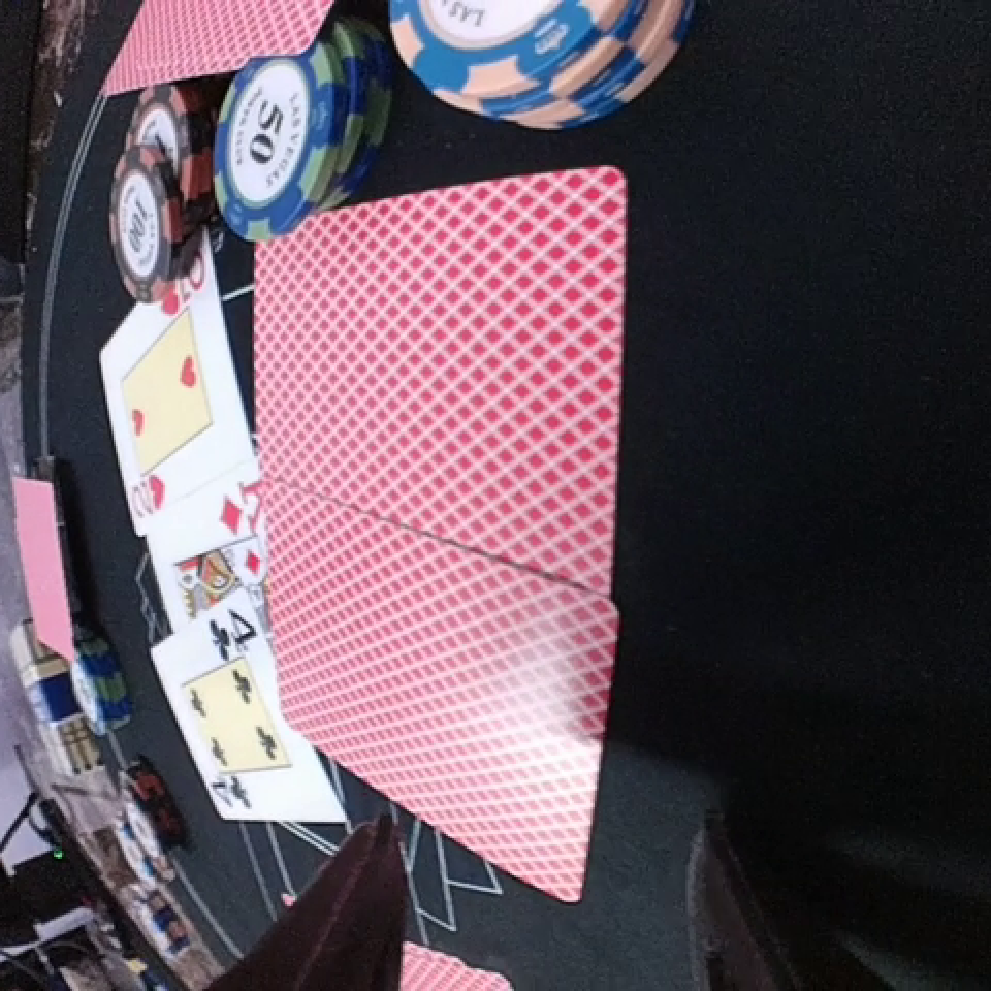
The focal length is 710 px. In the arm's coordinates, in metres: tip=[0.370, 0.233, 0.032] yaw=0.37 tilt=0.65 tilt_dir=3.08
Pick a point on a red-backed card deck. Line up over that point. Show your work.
Red-backed card deck: at (444, 669)
Where the gripper would land: (605, 804)
Error right in the image ≈ -0.033 m
Error up in the image ≈ 0.016 m
Image right, in the arm's axes = (cos(yaw), sin(yaw)) = (cos(0.37), sin(0.37)) = (0.932, 0.362)
Image up, in the arm's axes = (-sin(yaw), cos(yaw)) = (-0.362, 0.932)
Move = error right × image right + error up × image up = -0.033 × (0.932, 0.362) + 0.016 × (-0.362, 0.932) = (-0.037, 0.003) m
Goal = tip + move = (0.370, 0.233) + (-0.037, 0.003) = (0.333, 0.236) m
Distance to move = √((-0.037)² + 0.003²) = 0.037 m
Lined up before the move (within 0.02 m)? 0.037 ≥ 0.02, so no
